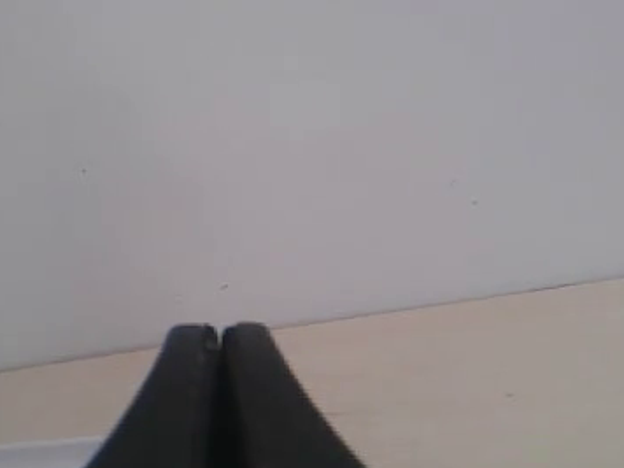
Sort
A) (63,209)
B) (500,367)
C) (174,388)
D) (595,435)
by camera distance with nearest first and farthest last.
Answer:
(174,388) < (595,435) < (500,367) < (63,209)

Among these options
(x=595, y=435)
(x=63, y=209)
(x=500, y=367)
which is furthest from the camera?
(x=63, y=209)

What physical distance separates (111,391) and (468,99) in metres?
0.348

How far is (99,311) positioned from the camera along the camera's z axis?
710 mm

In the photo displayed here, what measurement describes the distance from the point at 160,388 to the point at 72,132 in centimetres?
58.0

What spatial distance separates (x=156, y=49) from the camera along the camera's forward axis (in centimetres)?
61.9

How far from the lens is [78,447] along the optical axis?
1.967ft

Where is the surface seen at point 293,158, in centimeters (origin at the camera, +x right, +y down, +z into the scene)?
(-1.4, -5.7, 65.6)

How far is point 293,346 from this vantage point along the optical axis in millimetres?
684

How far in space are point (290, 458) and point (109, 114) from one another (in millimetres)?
585

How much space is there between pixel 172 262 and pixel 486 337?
0.798 ft

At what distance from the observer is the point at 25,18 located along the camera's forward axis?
0.607 m

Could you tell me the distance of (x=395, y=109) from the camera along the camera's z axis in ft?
2.104

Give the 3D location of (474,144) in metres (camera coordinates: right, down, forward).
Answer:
(0.119, -0.067, 0.654)

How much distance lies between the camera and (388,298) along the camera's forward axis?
2.319 feet

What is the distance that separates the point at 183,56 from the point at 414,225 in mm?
219

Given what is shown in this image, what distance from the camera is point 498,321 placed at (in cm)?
66.4

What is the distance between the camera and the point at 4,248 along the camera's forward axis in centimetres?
68.5

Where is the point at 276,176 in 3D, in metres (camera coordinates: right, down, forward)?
(-0.027, -0.044, 0.662)

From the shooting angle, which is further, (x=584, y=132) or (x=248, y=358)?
(x=584, y=132)

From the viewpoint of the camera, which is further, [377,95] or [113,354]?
[113,354]

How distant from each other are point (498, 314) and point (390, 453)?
0.578 ft

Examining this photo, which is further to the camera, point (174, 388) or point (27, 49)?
point (27, 49)
